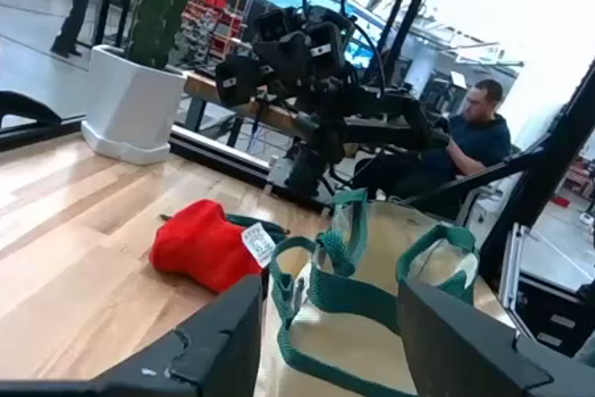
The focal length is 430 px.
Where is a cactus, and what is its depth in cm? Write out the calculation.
Pixel: (159, 12)
Edge pixels: (135, 18), (177, 29)
Size in pixels = sqrt((177 - 135)**2 + (29 - 18)**2) = 43 px
Real size ~ 5.7 cm
Distance from the camera = focal length * real size / size in pixels = 430 * 5.7 / 43 = 57.0 cm
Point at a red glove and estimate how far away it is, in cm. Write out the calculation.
Pixel: (200, 250)
Edge pixels: (160, 271), (242, 229)
Size in pixels = sqrt((242 - 160)**2 + (271 - 229)**2) = 92 px
Real size ~ 8.6 cm
Distance from the camera = focal length * real size / size in pixels = 430 * 8.6 / 92 = 40.2 cm
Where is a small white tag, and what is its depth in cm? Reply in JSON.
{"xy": [258, 242], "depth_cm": 39.1}
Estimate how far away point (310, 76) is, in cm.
55.7
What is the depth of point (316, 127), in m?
0.679
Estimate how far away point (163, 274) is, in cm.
41.8
